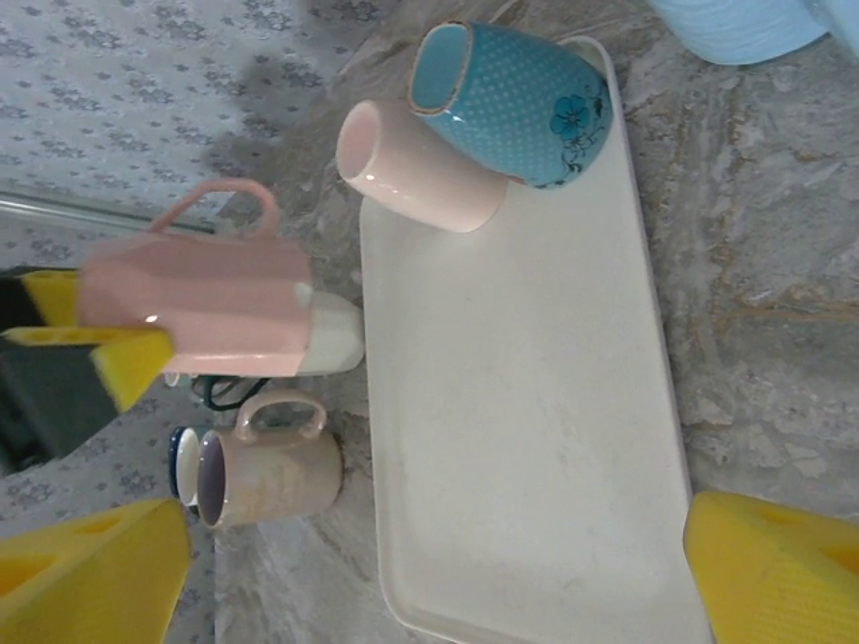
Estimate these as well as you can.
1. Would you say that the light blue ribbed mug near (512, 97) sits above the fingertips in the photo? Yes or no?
yes
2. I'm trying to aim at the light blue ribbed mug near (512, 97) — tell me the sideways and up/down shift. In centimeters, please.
4.2 cm to the right and 6.2 cm up
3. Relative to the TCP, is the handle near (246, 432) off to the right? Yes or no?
no
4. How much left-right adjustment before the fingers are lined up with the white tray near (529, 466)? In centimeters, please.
6.3 cm to the right
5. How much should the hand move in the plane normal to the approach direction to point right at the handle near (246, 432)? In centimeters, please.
16.5 cm to the left and 21.6 cm down
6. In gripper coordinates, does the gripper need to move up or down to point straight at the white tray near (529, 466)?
down
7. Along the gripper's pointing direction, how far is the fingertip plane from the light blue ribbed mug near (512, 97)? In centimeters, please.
approx. 22.8 cm
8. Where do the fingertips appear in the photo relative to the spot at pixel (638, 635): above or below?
above
